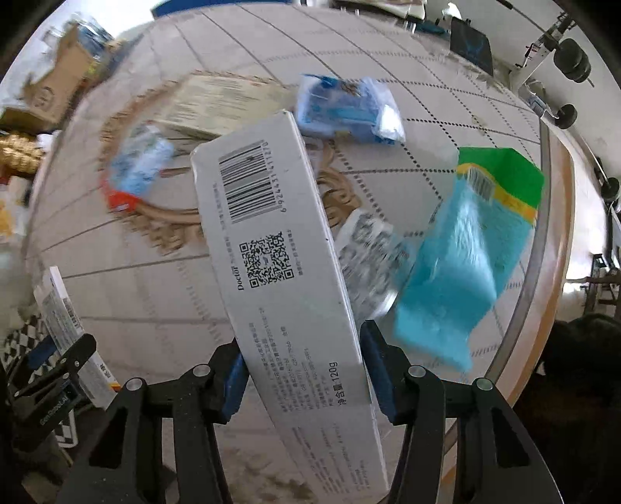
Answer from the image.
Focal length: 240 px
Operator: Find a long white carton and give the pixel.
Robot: 280,248
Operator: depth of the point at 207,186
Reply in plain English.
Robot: That's 83 millimetres.
